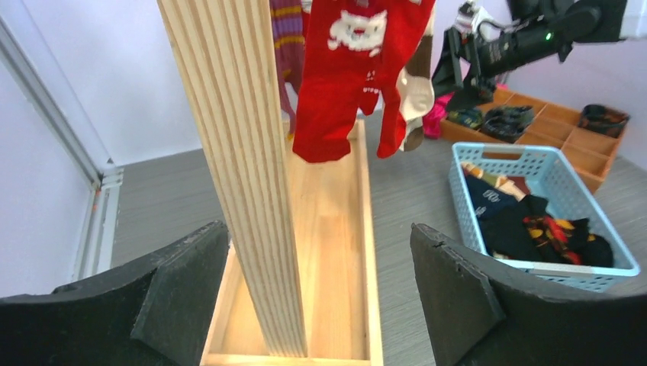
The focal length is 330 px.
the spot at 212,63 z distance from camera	0.161 m
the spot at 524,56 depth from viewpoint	0.491 m
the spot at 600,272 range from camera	0.448 m
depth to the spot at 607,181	0.702 m
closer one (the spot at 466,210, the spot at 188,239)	The spot at 188,239
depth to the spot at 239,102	0.174 m
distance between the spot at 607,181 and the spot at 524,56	0.418 m
